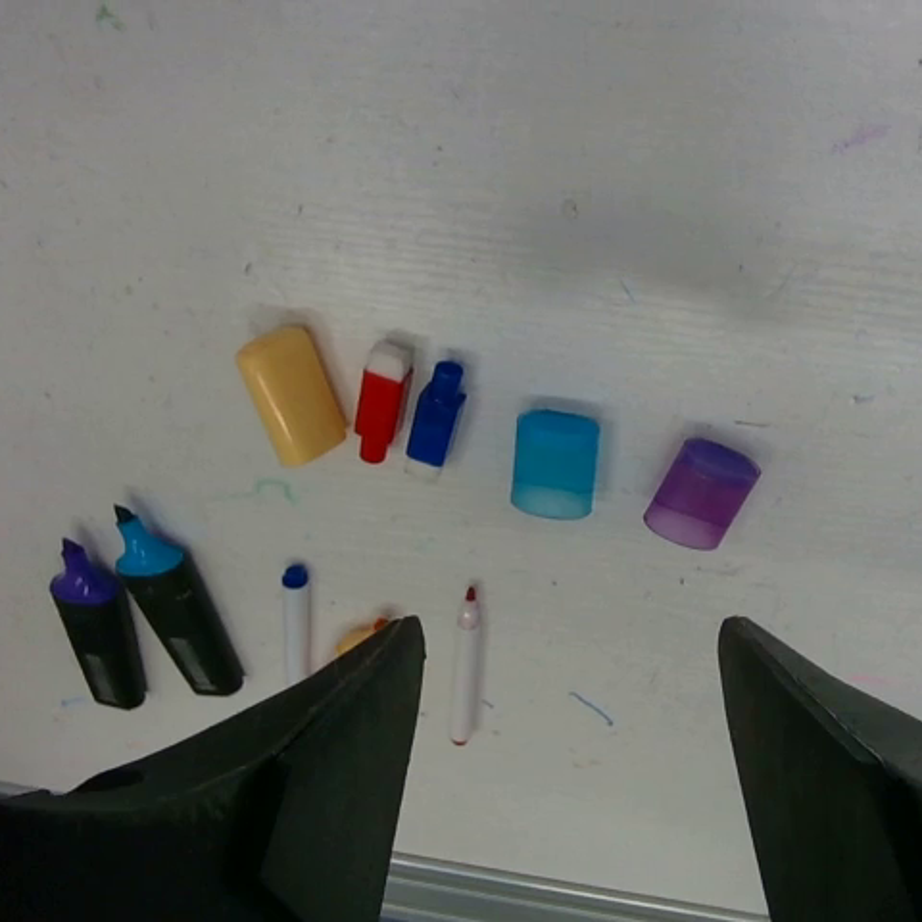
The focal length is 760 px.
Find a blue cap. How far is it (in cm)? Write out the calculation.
Position in the image: (558, 442)
Endpoints: (550, 518), (560, 411)
Apparent size = √((560 - 550)² + (518 - 411)²) = 107 px
Real size ≈ 3.4 cm
Depth = focal length · real size / apparent size = 760 · 3.4 / 107 = 24.1 cm
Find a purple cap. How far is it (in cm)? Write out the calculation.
Position in the image: (700, 498)
Endpoints: (676, 542), (727, 448)
Apparent size = √((727 - 676)² + (542 - 448)²) = 107 px
Real size ≈ 3.4 cm
Depth = focal length · real size / apparent size = 760 · 3.4 / 107 = 24.1 cm
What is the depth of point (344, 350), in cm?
23.7
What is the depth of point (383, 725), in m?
0.115
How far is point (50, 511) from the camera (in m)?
0.296
